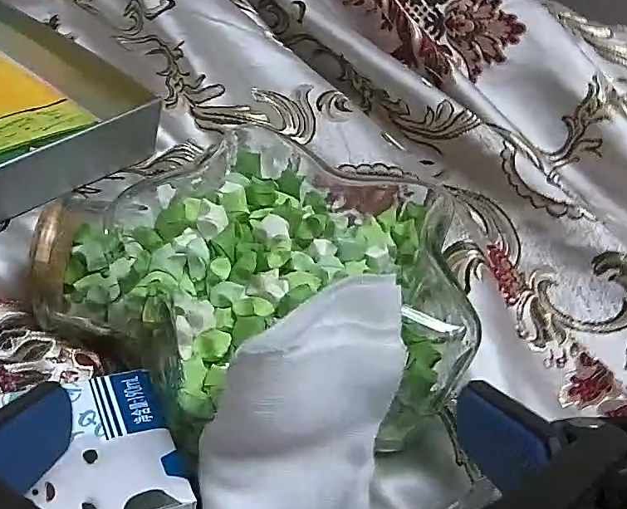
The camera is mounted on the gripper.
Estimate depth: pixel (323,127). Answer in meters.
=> Estimated at 0.357 m.
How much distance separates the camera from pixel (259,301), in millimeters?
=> It's roughly 203 mm from the lens.
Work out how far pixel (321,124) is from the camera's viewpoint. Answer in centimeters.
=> Approximately 35.9 cm.
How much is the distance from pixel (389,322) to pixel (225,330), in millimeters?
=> approx 53 mm
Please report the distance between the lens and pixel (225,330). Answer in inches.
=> Depth: 7.8 in.
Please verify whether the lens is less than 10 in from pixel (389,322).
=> yes
